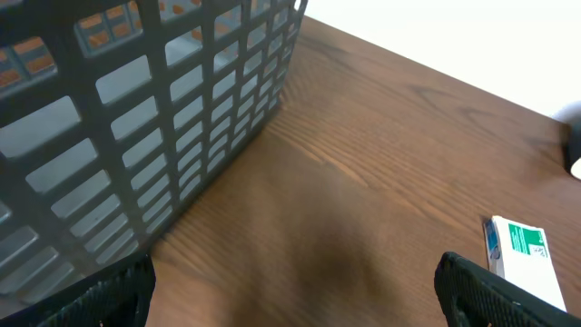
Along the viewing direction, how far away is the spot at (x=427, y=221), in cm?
33.5 cm.
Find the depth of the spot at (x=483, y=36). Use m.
0.495 m.
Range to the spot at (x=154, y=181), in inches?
7.7 in.
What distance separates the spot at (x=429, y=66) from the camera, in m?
0.565 m.
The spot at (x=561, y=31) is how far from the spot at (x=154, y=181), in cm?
59.6 cm.
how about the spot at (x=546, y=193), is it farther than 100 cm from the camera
No.
